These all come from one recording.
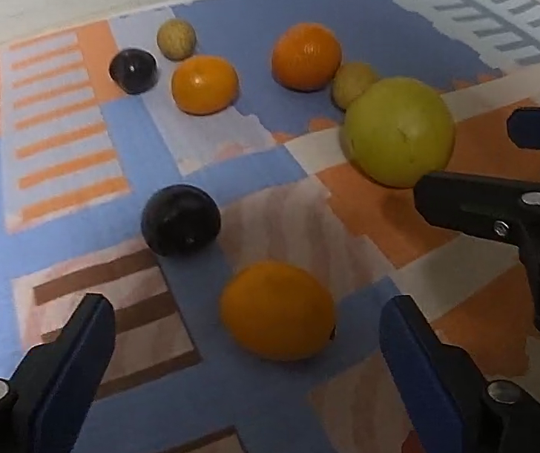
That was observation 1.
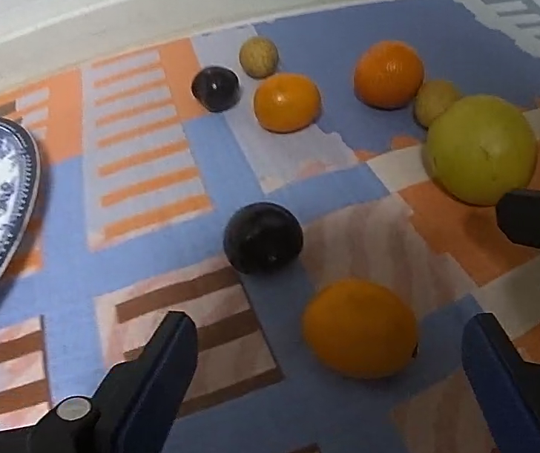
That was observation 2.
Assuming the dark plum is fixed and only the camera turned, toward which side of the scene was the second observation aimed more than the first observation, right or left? left
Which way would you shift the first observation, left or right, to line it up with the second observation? right
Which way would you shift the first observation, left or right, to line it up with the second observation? right
